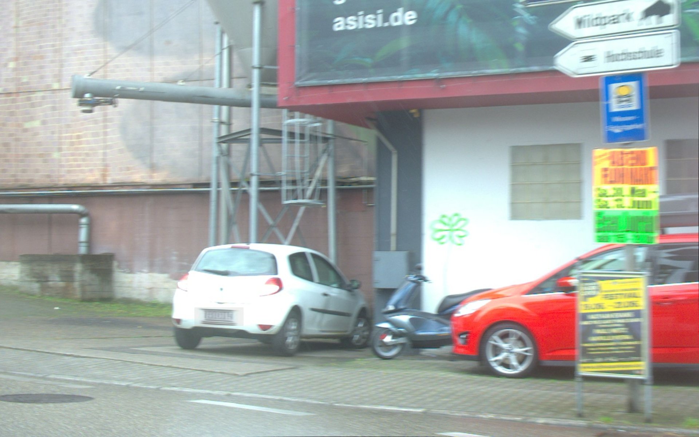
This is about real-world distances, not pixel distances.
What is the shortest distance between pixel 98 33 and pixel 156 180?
150 inches

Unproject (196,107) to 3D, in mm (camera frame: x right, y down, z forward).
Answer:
(-3311, -2335, 27465)

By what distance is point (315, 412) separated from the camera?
10984 millimetres

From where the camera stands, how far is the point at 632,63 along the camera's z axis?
1123 centimetres

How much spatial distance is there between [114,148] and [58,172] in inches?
65.6

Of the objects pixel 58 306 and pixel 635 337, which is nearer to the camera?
pixel 635 337

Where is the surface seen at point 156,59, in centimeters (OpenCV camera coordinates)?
(-428, -344, 2795)

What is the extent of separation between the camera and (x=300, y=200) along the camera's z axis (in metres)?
22.2

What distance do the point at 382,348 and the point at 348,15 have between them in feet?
14.2

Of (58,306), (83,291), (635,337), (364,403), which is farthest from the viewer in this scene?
(83,291)

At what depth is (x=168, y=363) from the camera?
14.6 metres

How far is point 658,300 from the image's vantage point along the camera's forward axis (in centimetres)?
1338

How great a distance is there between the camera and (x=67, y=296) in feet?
88.4

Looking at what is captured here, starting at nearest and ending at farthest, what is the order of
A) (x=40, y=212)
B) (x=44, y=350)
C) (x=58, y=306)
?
1. (x=44, y=350)
2. (x=58, y=306)
3. (x=40, y=212)

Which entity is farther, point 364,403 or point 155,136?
point 155,136

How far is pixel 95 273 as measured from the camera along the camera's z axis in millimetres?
26865

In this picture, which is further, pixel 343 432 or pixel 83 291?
pixel 83 291

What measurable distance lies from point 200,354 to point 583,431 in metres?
6.74

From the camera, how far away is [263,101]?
74.5ft

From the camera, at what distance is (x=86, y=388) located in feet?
40.8

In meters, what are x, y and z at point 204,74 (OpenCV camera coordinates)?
(-3.13, -3.05, 27.45)

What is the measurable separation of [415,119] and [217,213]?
10.7 metres

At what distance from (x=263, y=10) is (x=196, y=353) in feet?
29.3
